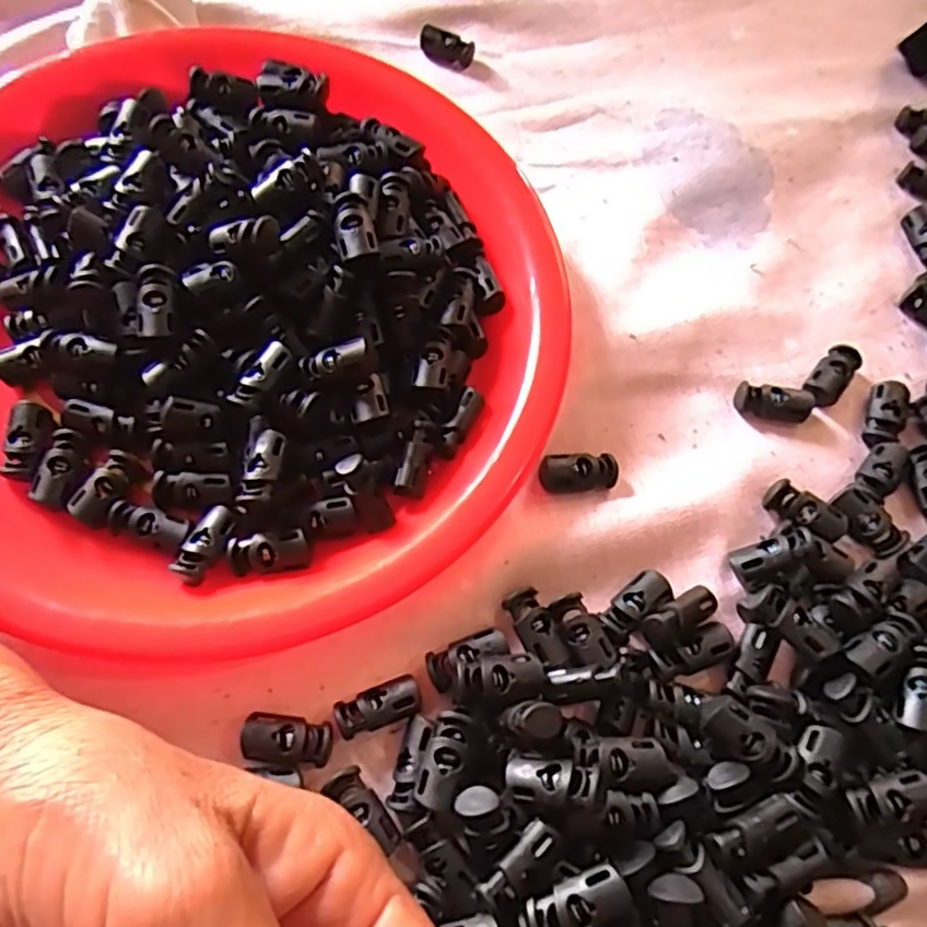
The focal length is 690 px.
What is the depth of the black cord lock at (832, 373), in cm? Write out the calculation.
Endpoints: (856, 348), (815, 407)
Actual size ~ 2.9 cm
Size in pixels = sqrt((856 - 815)**2 + (407 - 348)**2) = 72 px
Depth = focal length * actual size / size in pixels = 690 * 2.9 / 72 = 27.8 cm
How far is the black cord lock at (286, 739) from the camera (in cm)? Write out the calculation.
Endpoints: (239, 738), (331, 751)
Actual size ~ 2.9 cm
Size in pixels = sqrt((331 - 239)**2 + (751 - 738)**2) = 93 px
Depth = focal length * actual size / size in pixels = 690 * 2.9 / 93 = 21.5 cm
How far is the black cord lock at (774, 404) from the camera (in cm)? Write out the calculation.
Endpoints: (733, 398), (816, 408)
Actual size ~ 3.3 cm
Size in pixels = sqrt((816 - 733)**2 + (408 - 398)**2) = 84 px
Depth = focal length * actual size / size in pixels = 690 * 3.3 / 84 = 27.1 cm
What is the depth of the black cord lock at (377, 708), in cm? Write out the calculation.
Endpoints: (334, 725), (421, 691)
Actual size ~ 2.9 cm
Size in pixels = sqrt((421 - 334)**2 + (725 - 691)**2) = 93 px
Depth = focal length * actual size / size in pixels = 690 * 2.9 / 93 = 21.5 cm
